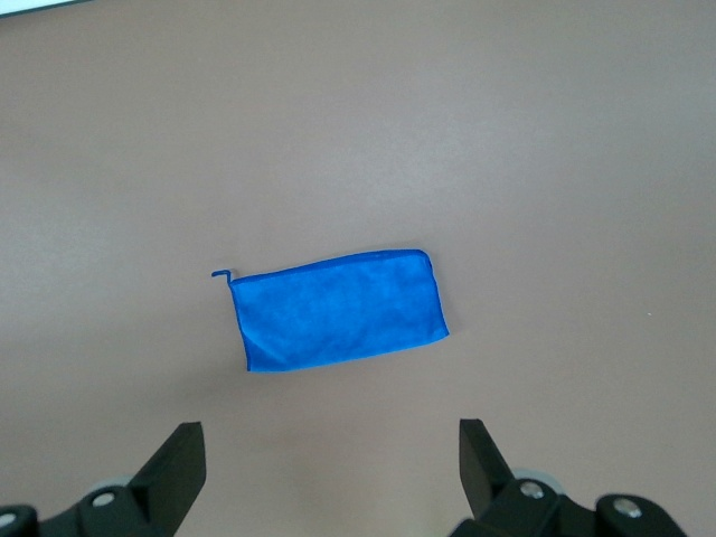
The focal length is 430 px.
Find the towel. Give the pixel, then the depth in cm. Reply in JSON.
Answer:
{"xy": [340, 309], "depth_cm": 62.9}

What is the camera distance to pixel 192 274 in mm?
625

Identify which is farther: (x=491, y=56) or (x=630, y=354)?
(x=630, y=354)

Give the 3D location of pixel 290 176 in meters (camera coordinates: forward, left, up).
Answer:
(0.611, 0.099, 0.133)

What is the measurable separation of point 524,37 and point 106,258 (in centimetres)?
66.6

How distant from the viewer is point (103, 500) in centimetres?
10.3

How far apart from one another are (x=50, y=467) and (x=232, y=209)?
48.4 cm

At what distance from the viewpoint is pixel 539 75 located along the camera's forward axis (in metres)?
0.597

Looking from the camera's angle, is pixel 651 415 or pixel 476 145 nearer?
pixel 476 145

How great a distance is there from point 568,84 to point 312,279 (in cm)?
45.1

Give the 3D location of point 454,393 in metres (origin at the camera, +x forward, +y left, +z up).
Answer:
(0.648, -0.141, -0.184)

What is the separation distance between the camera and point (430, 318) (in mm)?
631

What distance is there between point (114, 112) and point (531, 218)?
1.992ft

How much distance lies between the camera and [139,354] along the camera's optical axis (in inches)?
25.08

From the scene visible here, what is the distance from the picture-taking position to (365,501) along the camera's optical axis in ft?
2.187

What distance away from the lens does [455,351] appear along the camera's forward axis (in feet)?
2.102

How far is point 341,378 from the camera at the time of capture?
64.4cm
